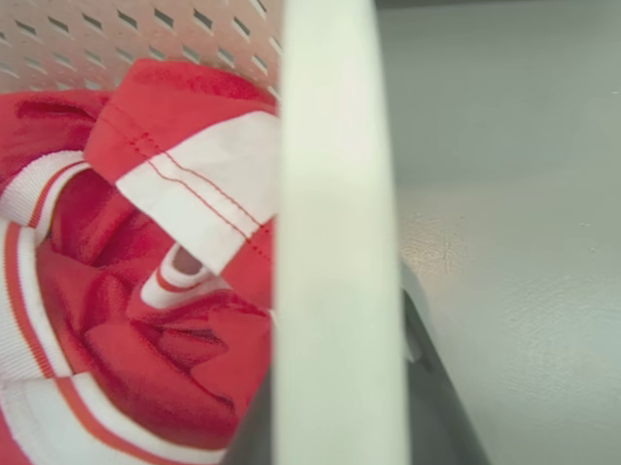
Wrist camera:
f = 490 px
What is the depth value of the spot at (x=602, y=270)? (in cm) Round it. Its depth is about 19 centimetres.
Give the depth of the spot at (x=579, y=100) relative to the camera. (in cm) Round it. The depth is 21 centimetres.
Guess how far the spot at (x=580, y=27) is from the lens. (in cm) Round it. It's about 22 centimetres away.
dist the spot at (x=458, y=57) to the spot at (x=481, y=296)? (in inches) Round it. Straight line: 4 inches.
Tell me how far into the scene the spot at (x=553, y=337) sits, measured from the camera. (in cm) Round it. 19 centimetres or so.
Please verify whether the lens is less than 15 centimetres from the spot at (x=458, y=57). No.
